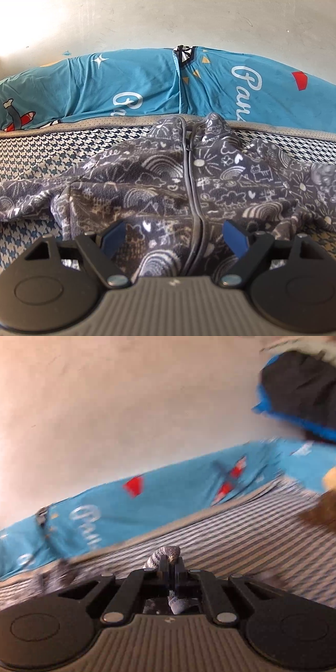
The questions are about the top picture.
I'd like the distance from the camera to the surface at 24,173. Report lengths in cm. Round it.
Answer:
about 31 cm
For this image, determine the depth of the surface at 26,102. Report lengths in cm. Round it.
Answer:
about 44 cm
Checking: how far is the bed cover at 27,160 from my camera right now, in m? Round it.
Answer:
about 0.35 m
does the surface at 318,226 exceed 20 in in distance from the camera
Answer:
nope
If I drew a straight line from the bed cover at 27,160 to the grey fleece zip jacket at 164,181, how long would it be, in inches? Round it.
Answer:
about 13 in
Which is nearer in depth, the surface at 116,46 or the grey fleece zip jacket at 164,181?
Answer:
the grey fleece zip jacket at 164,181
